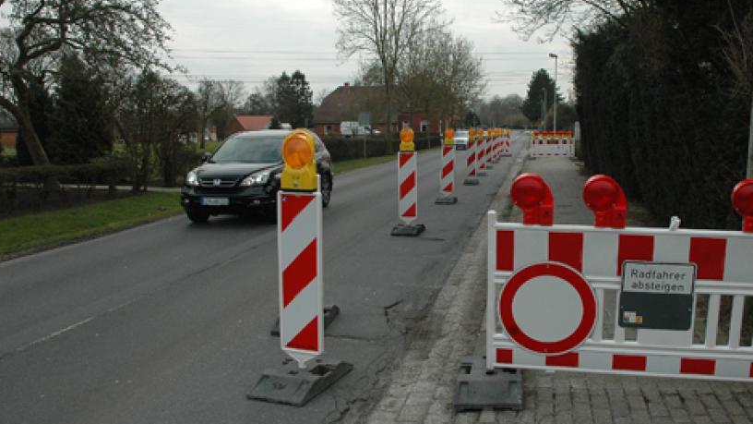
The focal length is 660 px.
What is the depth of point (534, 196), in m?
3.814
